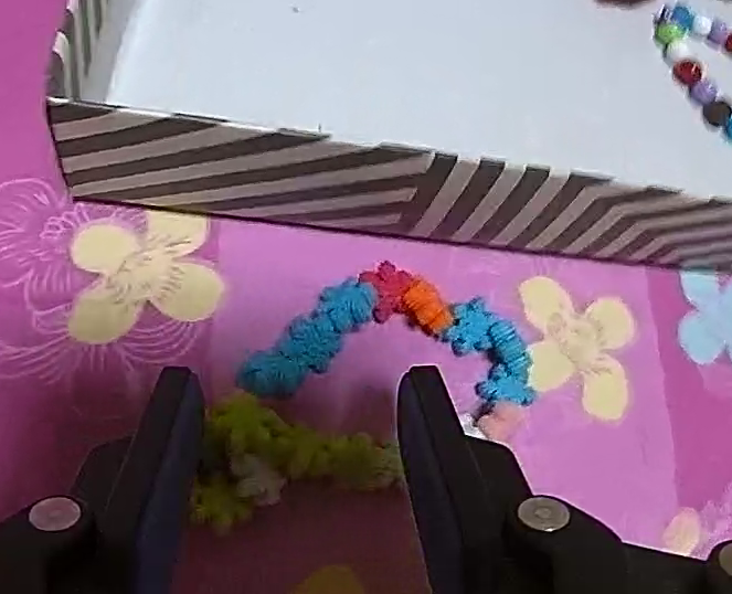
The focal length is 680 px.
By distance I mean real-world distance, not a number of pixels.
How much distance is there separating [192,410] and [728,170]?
0.19 meters

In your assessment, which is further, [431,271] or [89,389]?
[431,271]

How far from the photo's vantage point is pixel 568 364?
16.4cm

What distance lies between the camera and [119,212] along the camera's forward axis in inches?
6.00

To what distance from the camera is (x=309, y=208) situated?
0.15 m

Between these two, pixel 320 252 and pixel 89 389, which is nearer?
pixel 89 389

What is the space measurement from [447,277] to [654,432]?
68 millimetres

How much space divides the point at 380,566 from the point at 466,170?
8.4cm

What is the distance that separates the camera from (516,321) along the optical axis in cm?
16.6

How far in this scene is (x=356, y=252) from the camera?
16.2cm

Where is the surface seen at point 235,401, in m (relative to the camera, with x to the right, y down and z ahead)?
(-0.026, 0.021, 0.134)

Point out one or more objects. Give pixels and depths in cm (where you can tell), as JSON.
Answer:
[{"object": "striped tray", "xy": [413, 189], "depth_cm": 14.1}, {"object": "fuzzy bracelet", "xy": [380, 315]}]

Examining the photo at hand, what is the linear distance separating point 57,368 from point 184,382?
0.04m

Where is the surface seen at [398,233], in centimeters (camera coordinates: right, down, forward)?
(0.8, -1.5, 16.2)

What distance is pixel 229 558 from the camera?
0.13 meters

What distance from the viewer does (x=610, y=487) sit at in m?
0.15

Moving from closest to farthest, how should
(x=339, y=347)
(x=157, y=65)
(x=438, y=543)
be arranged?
(x=438, y=543) → (x=339, y=347) → (x=157, y=65)

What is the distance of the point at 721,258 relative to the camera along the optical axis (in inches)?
6.86
